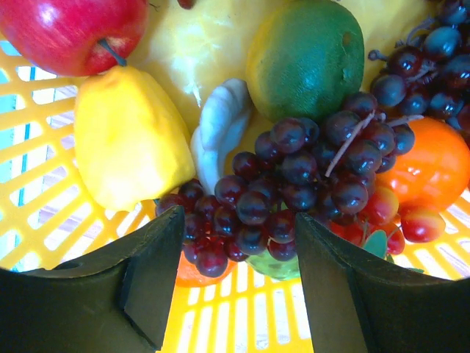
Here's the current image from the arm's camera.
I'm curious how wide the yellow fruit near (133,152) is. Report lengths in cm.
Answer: Something like 7.3 cm.
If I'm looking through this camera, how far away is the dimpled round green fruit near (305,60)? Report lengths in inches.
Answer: Around 5.8 in.
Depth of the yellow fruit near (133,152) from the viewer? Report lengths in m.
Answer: Estimated at 0.173 m.
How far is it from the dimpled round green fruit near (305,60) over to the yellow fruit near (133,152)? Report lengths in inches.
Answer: Estimated: 4.4 in.
